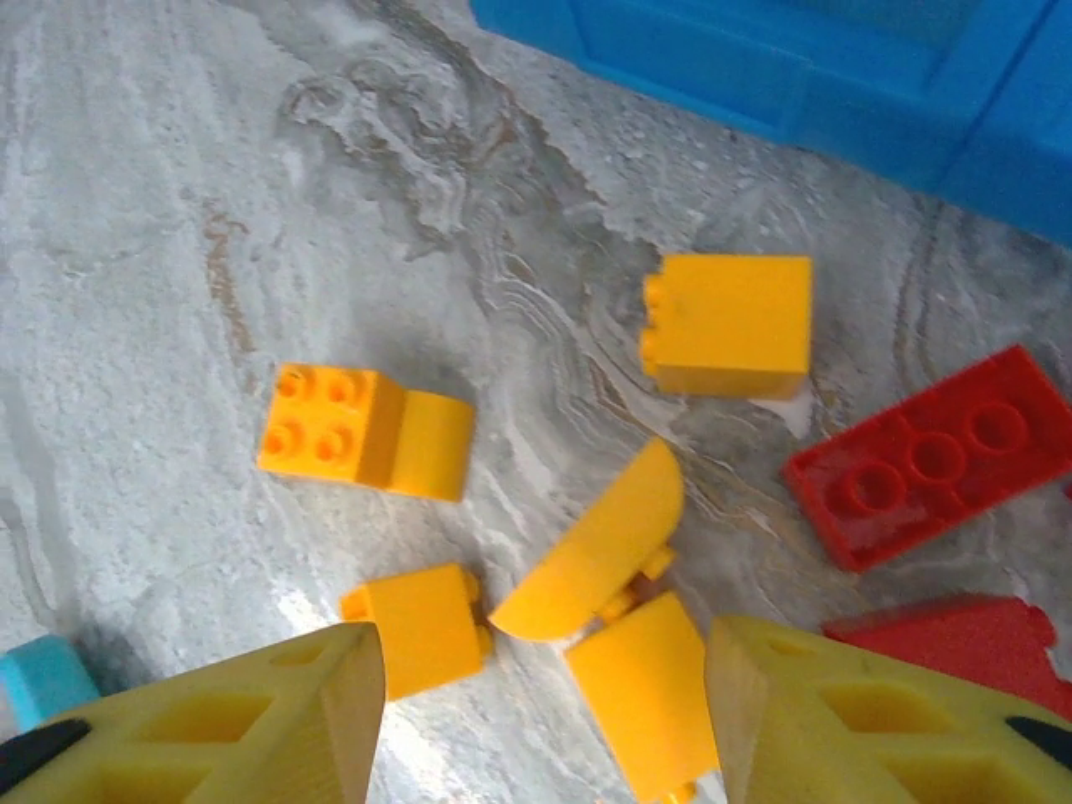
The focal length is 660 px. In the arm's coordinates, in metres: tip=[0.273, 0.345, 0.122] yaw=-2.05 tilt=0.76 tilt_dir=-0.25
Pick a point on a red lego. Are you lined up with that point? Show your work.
Red lego: at (984, 436)
Spot straight below the gripper: (609, 628)
Gap right in the image ≈ 0.096 m
Gap up in the image ≈ 0.043 m
Image right, in the arm's axes = (cos(yaw), sin(yaw)) = (cos(-2.05), sin(-2.05)) = (-0.461, -0.887)
Image up, in the arm's axes = (-sin(yaw), cos(yaw)) = (0.887, -0.461)
Move = gap right × image right + gap up × image up = 0.096 × (-0.461, -0.887) + 0.043 × (0.887, -0.461) = (-0.006, -0.105) m
New position = tip + move = (0.273, 0.345) + (-0.006, -0.105) = (0.267, 0.240) m
Length of the move = √((-0.006)² + (-0.105)²) = 0.105 m
Lined up (within 0.02 m)? 0.105 ≥ 0.02, so no
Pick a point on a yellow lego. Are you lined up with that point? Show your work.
Yellow lego: at (727, 334)
Spot straight below the gripper: (609, 628)
Gap right in the image ≈ 0.036 m
Gap up in the image ≈ 0.070 m
Image right, in the arm's axes = (cos(yaw), sin(yaw)) = (cos(-2.05), sin(-2.05)) = (-0.461, -0.887)
Image up, in the arm's axes = (-sin(yaw), cos(yaw)) = (0.887, -0.461)
Move = gap right × image right + gap up × image up = 0.036 × (-0.461, -0.887) + 0.070 × (0.887, -0.461) = (0.045, -0.064) m
New position = tip + move = (0.273, 0.345) + (0.045, -0.064) = (0.318, 0.281) m
Length of the move = √(0.045² + (-0.064)²) = 0.078 m
Lined up (within 0.02 m)? 0.078 ≥ 0.02, so no
